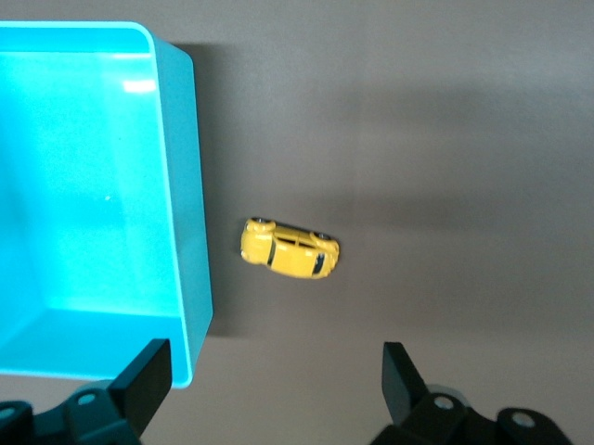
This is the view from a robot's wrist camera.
Q: Looking at this photo, what's the depth of pixel (359, 146)?
A: About 362 millimeters.
Q: How far is pixel (391, 219) from me, looking through this camera?
A: Around 388 millimeters.
Q: distance camera pixel (288, 144)
A: The depth is 367 millimeters.
Q: Where along the depth axis is pixel (328, 298), counting from the camera?
A: Its depth is about 430 millimeters.
Q: How far into the scene is pixel (52, 29), counting from the camera?
A: It's about 267 millimeters away.
